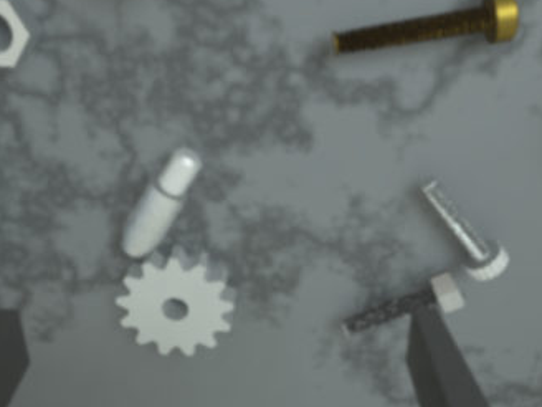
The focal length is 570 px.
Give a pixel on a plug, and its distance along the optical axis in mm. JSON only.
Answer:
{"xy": [161, 204], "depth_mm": 181}

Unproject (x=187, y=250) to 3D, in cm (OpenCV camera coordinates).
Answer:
(-3.0, 1.7, 20.4)

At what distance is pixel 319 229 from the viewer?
199 mm

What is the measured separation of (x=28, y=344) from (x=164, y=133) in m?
0.106

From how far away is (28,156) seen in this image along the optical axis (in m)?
0.189

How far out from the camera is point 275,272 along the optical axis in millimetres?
207

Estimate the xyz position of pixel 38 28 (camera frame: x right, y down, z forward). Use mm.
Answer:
(-70, -53, 167)

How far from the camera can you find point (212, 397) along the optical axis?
235 millimetres

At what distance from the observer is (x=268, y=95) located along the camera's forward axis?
0.177m

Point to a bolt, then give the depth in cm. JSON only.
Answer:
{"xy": [483, 19], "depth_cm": 15.4}

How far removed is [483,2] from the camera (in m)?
0.160

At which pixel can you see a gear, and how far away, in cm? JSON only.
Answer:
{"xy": [169, 315], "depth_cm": 20.8}

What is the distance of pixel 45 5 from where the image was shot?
16.7 cm

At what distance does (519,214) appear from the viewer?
0.636 feet
